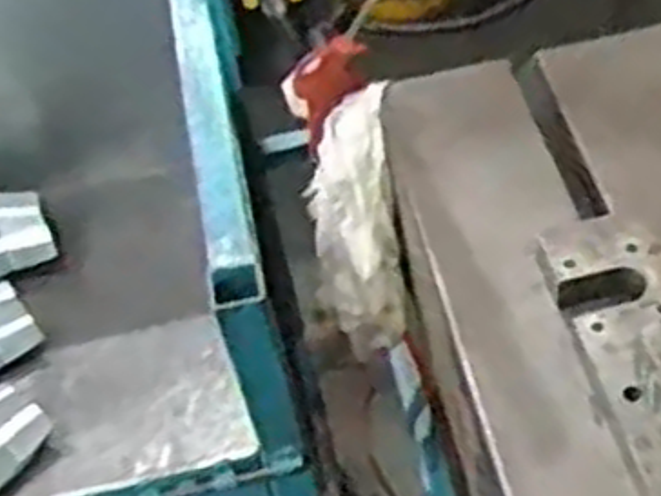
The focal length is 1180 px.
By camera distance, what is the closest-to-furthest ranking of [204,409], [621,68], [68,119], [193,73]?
[621,68]
[193,73]
[204,409]
[68,119]

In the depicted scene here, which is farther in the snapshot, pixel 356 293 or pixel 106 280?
pixel 106 280

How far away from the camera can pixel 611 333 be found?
2.426 feet

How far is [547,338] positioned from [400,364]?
0.559 metres

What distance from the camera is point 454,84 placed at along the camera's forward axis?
36.76 inches

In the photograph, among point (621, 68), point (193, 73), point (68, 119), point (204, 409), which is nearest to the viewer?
point (621, 68)

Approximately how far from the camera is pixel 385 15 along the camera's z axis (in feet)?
9.620

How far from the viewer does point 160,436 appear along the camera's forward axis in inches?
52.53

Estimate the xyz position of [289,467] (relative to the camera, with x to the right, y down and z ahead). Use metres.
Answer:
(-0.035, 0.191, 1.032)

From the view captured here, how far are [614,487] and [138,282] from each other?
0.847 m

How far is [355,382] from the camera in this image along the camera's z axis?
210.1cm

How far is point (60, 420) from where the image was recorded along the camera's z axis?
4.316 ft

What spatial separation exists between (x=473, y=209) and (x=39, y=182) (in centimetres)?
78.9

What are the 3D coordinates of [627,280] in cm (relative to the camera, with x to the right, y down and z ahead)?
(19.8, 2.1, 77.2)

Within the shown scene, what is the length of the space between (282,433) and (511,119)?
1.047 feet

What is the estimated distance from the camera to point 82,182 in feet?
5.053

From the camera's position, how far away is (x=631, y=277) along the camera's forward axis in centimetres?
77.2

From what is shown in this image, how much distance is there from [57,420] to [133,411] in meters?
0.079

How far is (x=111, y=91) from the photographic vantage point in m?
1.485

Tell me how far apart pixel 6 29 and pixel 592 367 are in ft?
2.950

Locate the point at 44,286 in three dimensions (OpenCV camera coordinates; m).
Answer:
(-0.327, 0.045, 1.424)

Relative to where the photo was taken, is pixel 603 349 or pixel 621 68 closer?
pixel 603 349

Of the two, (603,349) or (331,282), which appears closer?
(603,349)
